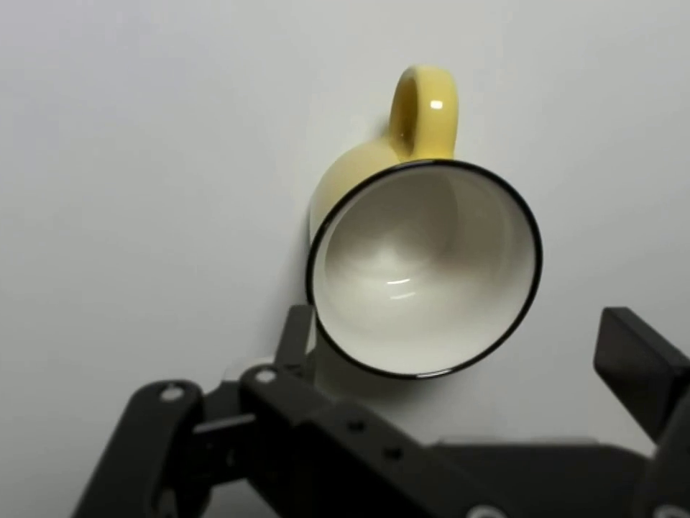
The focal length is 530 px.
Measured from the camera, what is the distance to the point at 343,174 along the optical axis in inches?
9.07

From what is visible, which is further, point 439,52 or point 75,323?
point 75,323

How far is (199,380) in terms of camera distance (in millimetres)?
315

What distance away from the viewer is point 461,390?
340 millimetres

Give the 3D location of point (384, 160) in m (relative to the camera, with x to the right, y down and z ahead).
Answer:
(0.016, -0.039, 0.210)

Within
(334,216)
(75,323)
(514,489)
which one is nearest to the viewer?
(514,489)

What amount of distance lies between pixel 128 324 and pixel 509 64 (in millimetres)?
246

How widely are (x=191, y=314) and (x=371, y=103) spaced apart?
0.151m

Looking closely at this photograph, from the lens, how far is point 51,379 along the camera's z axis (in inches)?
11.98

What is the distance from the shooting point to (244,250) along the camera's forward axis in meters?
0.287

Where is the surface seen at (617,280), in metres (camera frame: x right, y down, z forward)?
(0.168, 0.014, 0.321)

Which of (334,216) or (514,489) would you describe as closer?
(514,489)

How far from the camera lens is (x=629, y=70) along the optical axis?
272 mm

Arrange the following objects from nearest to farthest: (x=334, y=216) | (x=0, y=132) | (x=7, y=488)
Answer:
(x=334, y=216)
(x=0, y=132)
(x=7, y=488)

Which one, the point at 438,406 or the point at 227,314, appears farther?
the point at 438,406

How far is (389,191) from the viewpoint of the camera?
0.276 m

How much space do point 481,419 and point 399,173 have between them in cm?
22.4

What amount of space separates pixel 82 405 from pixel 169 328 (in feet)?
0.240

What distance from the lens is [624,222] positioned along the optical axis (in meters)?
0.306

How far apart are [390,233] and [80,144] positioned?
160mm

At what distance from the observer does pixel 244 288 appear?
0.969 ft

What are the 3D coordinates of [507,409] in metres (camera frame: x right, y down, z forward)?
(0.109, 0.101, 0.350)

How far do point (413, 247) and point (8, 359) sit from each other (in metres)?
0.231
